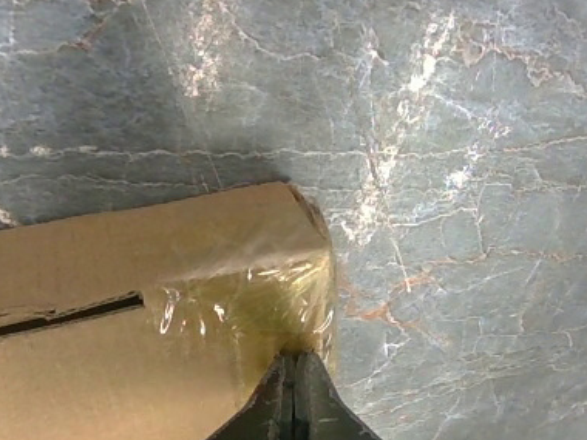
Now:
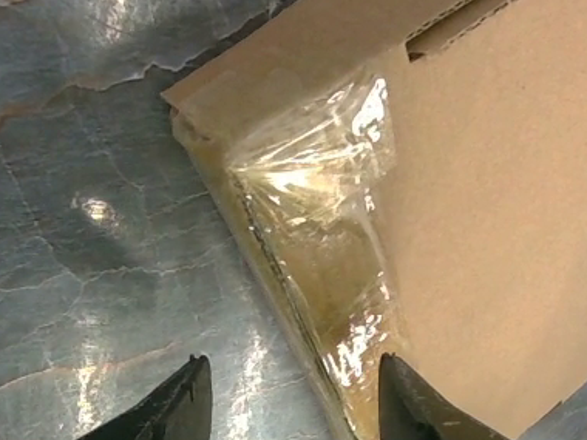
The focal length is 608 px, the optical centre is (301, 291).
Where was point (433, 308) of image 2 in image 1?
out of view
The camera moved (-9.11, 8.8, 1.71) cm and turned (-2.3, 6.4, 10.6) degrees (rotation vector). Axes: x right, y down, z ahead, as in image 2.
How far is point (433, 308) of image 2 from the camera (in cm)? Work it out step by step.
Same point in image 1: out of view, so can't triangulate
Depth by eye ≈ 15.8 cm
